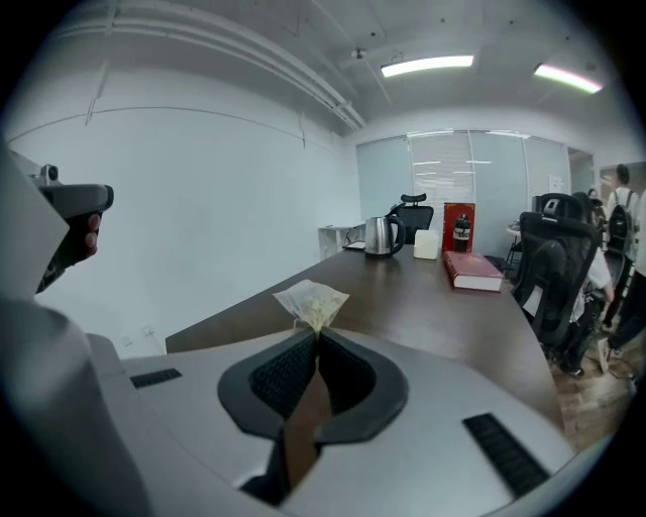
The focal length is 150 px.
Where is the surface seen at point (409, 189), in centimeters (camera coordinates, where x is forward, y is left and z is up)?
(255.2, -170.1, 125.1)

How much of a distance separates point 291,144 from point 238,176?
0.989m

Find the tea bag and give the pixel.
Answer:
[314, 302]

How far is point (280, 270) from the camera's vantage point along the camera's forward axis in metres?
2.042

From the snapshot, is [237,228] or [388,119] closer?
[237,228]

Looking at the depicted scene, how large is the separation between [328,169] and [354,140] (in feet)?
3.607

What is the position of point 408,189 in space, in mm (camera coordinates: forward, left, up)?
(2564, -1686, 1254)

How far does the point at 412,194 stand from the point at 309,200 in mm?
1961

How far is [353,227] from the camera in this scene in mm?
2273

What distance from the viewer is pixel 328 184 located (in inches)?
104.78

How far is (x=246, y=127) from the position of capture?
1.383 metres

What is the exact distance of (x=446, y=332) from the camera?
0.840ft

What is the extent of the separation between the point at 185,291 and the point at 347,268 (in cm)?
155.2

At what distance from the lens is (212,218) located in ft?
4.348

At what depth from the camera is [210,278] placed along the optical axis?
1372 millimetres

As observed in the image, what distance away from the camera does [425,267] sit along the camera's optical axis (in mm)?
591

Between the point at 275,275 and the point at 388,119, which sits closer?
the point at 275,275

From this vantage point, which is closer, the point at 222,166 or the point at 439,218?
the point at 222,166
